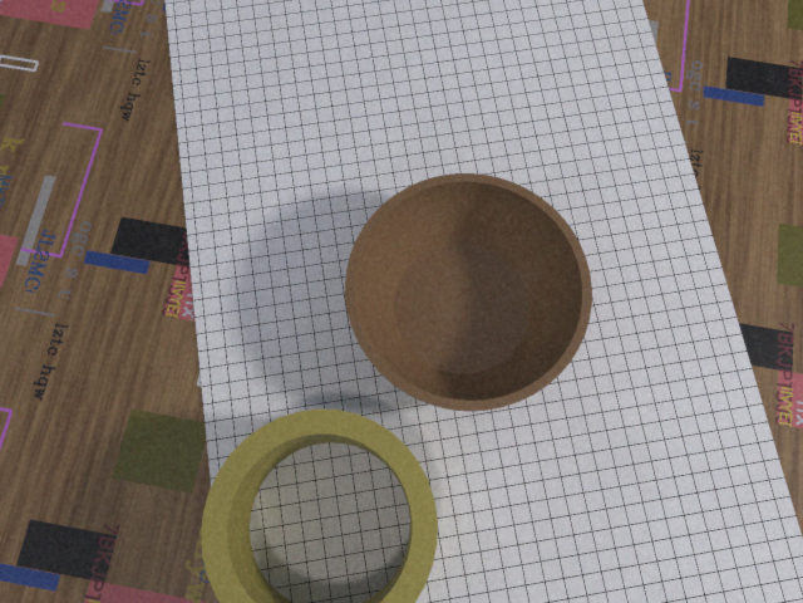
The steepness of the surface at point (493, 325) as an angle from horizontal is 0 degrees.
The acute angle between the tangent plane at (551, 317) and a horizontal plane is 54 degrees.
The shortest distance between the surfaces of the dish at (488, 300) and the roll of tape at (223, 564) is 1.8 cm.
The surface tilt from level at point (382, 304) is 50 degrees.
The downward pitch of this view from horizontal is 75 degrees.
